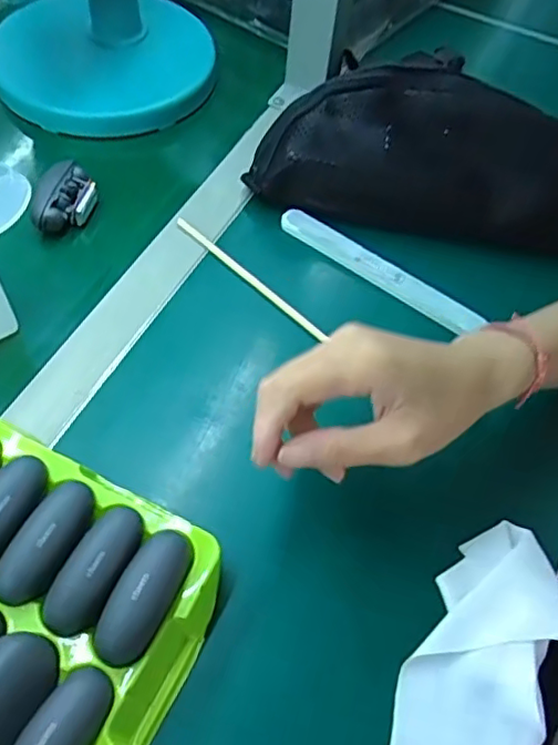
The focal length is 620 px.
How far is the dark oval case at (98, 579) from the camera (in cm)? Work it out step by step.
Edges: (128, 508), (56, 634)
Real span ≈ 7.2 cm
Span in the image = sqrt((128 - 56)^2 + (634 - 508)^2) = 145 px
Depth = focal length * real span / span in the image = 620 * 7.2 / 145 = 30.8 cm
